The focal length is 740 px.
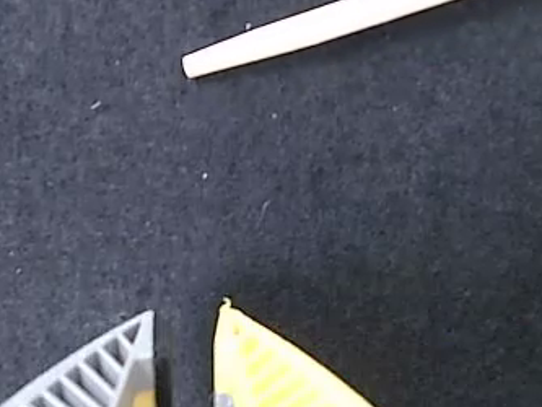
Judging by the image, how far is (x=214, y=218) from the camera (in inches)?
5.26

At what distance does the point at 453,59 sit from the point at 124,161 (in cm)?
6.1

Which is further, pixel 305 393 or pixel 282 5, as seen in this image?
pixel 282 5

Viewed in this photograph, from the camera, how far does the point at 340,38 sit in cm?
13.3

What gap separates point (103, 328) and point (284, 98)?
0.054 meters

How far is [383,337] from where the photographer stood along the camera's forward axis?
0.130 metres

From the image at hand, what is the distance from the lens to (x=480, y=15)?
0.428 feet

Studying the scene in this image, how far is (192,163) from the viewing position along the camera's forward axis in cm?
13.4

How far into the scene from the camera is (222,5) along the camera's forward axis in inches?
5.34

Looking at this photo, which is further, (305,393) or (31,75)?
(31,75)

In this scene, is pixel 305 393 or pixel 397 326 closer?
pixel 305 393

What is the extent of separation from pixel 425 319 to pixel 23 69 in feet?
0.286

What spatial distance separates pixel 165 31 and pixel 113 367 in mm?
63

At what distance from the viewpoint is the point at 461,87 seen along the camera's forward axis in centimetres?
13.0

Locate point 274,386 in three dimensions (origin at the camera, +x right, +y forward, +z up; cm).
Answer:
(0.0, 10.7, -2.6)

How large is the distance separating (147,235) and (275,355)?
36 mm

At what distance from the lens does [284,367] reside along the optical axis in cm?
11.0

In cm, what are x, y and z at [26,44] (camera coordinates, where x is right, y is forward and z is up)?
(-4.7, 13.9, 3.1)

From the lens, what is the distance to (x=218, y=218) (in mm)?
133

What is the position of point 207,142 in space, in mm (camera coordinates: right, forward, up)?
(-12, 134, 11)
